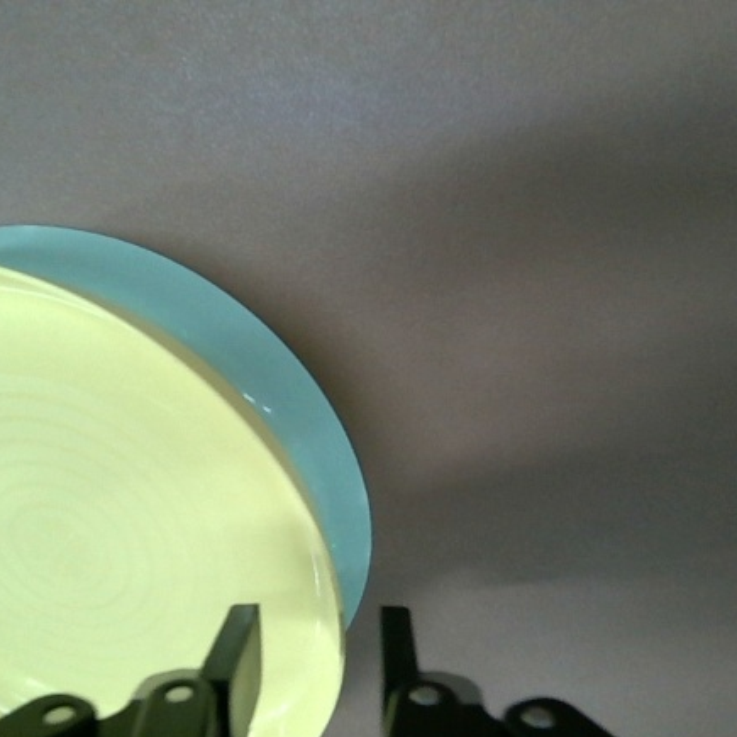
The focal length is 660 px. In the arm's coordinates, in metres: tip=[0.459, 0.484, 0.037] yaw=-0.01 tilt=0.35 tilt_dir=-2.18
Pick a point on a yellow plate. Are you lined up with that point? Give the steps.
Yellow plate: pixel (55, 500)
Going straight down, the gripper lands at: (335, 615)
Gap right in the image ≈ -0.087 m
Gap up in the image ≈ 0.019 m
Image right, in the arm's axes = (cos(yaw), sin(yaw)) = (cos(-0.01), sin(-0.01)) = (1.000, -0.010)
Image up, in the arm's axes = (-sin(yaw), cos(yaw)) = (0.010, 1.000)
Move = gap right · image right + gap up · image up = -0.087 · (1.000, -0.010) + 0.019 · (0.010, 1.000) = (-0.087, 0.020) m
New position = tip + move = (0.459, 0.484) + (-0.087, 0.020) = (0.372, 0.504) m
Length of the move = √((-0.087)² + 0.020²) = 0.089 m
Lined up (within 0.02 m)? 0.089 ≥ 0.02, so no
